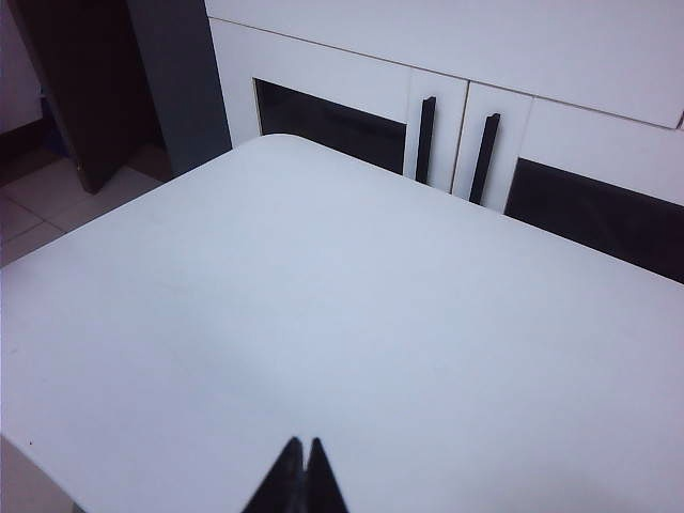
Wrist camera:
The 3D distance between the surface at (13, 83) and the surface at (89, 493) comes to 207.3 cm.
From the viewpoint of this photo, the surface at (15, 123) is 192.5 cm away.
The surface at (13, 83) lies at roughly 185.5 cm from the camera.
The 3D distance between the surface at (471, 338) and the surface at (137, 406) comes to 26.0 cm.
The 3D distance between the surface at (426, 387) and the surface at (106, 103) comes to 184.1 cm.
